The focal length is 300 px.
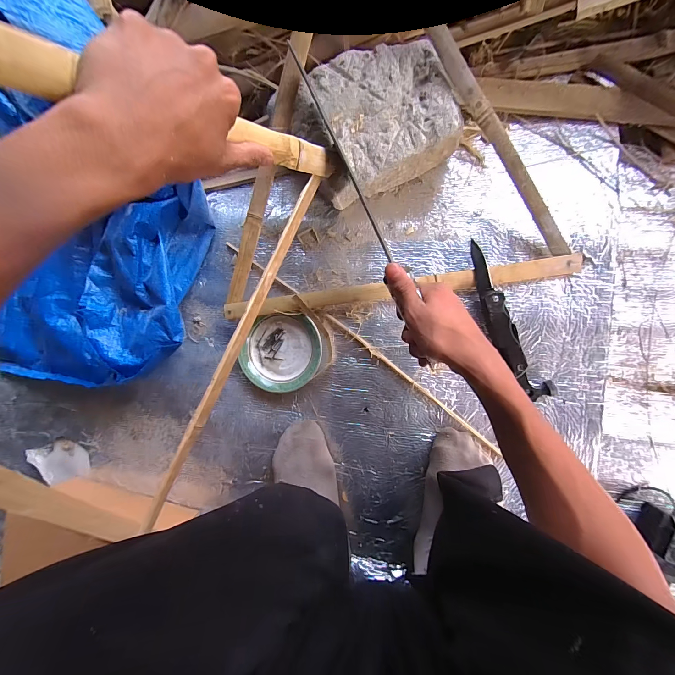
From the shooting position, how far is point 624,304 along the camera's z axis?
0.39m

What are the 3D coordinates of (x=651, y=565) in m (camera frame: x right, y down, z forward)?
(0.265, 0.192, 0.254)

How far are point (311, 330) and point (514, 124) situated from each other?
41.3cm

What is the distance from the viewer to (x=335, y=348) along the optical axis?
461 millimetres

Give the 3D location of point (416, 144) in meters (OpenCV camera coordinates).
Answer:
(0.095, -0.234, 0.365)

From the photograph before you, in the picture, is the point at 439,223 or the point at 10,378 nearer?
the point at 439,223

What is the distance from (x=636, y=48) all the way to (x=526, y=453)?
0.54m

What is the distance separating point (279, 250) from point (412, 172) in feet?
0.73

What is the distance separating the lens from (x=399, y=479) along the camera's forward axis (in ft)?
1.46

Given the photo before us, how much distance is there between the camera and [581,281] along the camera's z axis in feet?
1.31

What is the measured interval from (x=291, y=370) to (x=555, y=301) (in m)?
0.39

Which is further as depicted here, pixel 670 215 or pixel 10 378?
pixel 10 378

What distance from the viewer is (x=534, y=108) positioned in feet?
1.37

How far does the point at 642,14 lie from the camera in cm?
39.3

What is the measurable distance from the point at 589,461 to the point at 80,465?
808 mm

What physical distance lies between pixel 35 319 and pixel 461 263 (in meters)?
0.66

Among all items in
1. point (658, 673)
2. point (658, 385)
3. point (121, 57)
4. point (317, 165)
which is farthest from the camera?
point (658, 385)

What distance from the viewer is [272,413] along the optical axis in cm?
48.3

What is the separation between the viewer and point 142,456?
0.52 meters

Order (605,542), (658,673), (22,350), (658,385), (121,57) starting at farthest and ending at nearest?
(22,350)
(658,385)
(605,542)
(121,57)
(658,673)

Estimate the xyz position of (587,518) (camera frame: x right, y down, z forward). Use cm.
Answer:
(20.9, 15.2, 25.2)

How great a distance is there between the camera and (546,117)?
41.8cm

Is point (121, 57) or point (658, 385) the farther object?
point (658, 385)
